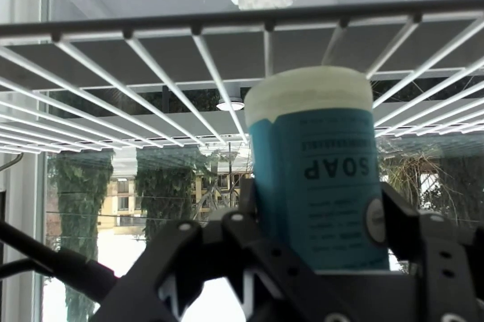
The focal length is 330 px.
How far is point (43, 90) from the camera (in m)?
0.173
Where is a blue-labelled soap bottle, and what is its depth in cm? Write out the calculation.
Pixel: (321, 152)
Endpoints: (255, 177), (377, 165)
Size in the image = √((377 − 255)² + (177 − 165)²) = 123 px
Actual size ≈ 5.3 cm
Depth = focal length × actual size / size in the image = 330 × 5.3 / 123 = 14.2 cm
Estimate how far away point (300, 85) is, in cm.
13.6
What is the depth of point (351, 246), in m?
0.127
